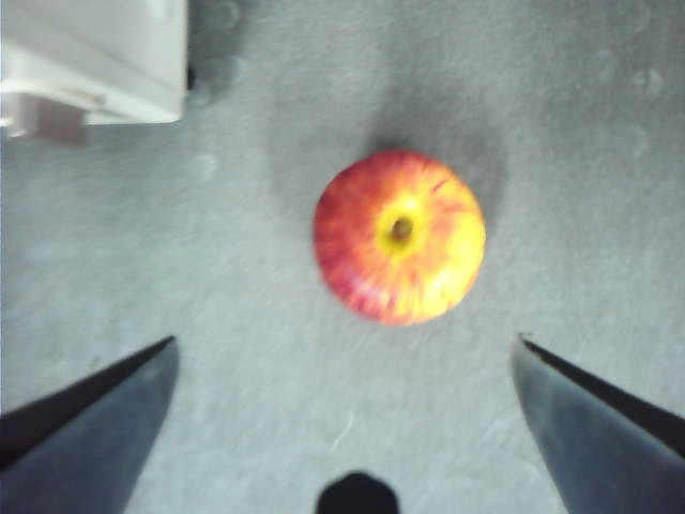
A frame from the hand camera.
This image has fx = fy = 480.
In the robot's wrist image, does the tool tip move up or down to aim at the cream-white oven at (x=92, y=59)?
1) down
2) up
2) up

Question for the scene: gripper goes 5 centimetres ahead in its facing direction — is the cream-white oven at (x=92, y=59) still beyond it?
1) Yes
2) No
1) Yes

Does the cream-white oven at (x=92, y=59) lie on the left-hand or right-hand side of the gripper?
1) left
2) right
1) left

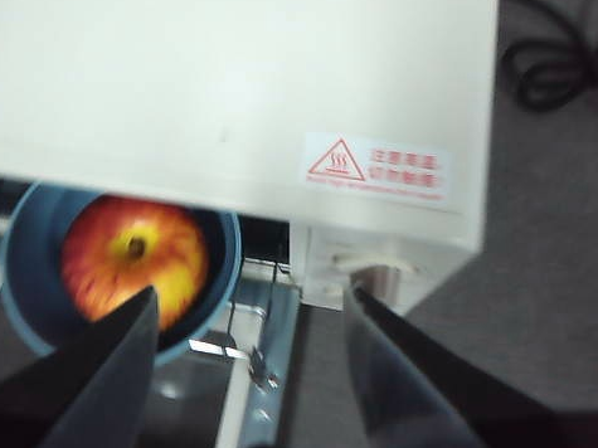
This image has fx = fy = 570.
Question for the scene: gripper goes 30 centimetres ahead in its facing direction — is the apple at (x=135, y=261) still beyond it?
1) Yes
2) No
2) No

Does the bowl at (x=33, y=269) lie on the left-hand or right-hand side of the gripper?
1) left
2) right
1) left

